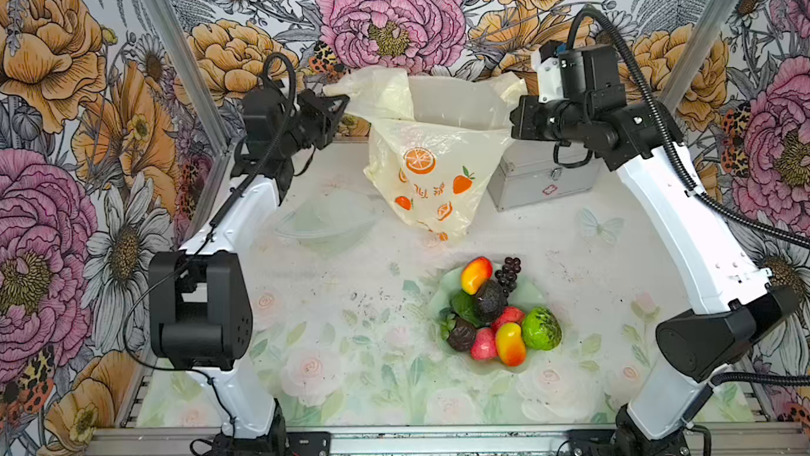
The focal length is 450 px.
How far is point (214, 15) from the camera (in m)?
1.003
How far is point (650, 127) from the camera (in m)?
0.502
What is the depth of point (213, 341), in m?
0.487
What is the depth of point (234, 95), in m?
1.178
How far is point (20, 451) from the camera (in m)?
0.638
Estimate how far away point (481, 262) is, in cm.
89.4
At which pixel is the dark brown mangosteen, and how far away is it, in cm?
(462, 336), 80.8 cm
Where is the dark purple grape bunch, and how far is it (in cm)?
(506, 276), 90.3 cm
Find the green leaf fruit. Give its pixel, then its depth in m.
(464, 304), 0.864 m
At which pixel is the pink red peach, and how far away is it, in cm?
(484, 347), 81.4 cm
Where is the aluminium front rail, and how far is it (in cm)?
(782, 450), 76.8 cm
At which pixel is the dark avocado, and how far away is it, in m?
(492, 298), 0.830 m
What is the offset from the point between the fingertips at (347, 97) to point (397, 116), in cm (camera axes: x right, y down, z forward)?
9.7, 3.8, -1.2
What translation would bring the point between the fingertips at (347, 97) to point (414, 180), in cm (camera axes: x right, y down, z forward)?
12.9, 16.0, -3.3
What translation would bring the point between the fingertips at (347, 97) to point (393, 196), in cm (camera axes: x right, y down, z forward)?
8.6, 19.2, 4.3
